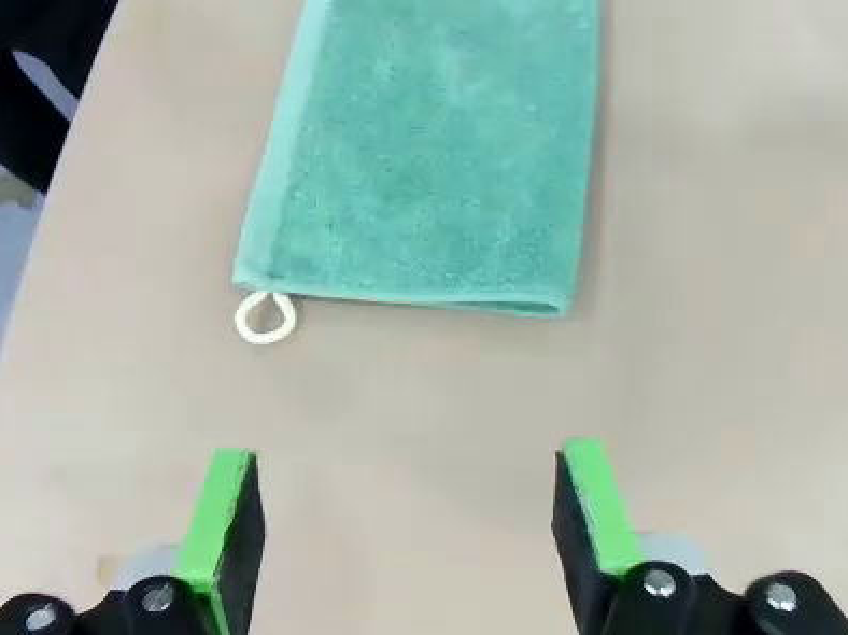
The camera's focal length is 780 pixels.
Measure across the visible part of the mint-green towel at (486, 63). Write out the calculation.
Physical size: about 17.8 cm
Opposite edges: (293, 46), (597, 73)
Size in the image = sqrt((597 - 293)^2 + (73 - 46)^2) = 305 px
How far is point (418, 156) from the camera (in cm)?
41.0
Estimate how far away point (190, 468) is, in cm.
36.9
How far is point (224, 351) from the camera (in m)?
0.389
